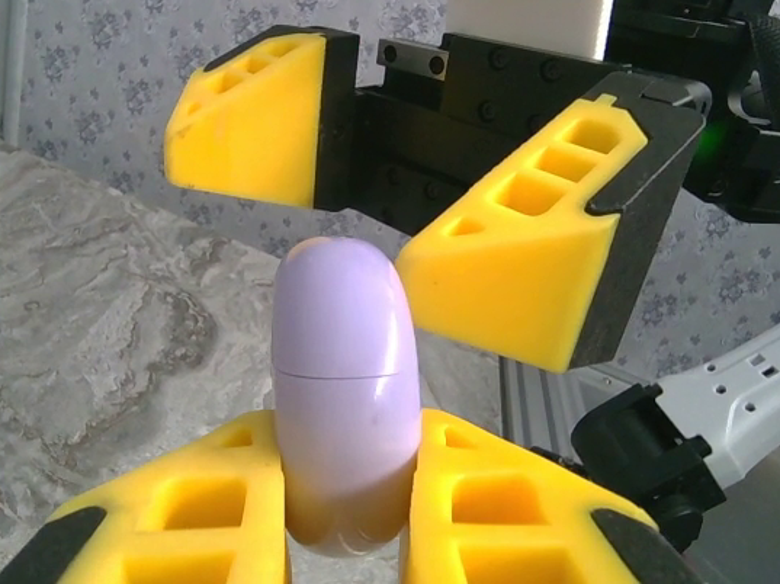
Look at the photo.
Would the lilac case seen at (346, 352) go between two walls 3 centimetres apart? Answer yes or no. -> yes
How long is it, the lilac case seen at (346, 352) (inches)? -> 1.7
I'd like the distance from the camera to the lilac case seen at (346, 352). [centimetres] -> 7.3
